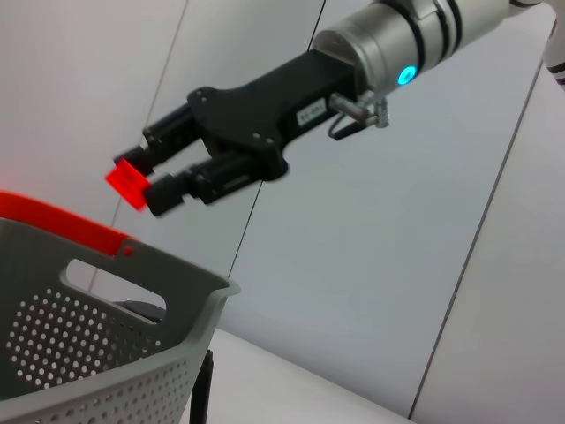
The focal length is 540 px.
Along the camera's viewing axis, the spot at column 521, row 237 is 0.867 m out.
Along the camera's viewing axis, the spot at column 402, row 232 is 0.926 m out.
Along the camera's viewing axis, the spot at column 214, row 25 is 0.747 m out.
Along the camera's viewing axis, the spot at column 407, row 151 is 0.934 m out.
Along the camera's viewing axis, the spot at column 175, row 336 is 0.457 m out.
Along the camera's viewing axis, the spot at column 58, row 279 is 0.492 m out.
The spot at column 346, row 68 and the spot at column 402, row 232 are 0.597 m apart.
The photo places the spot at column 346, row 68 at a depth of 0.368 m.
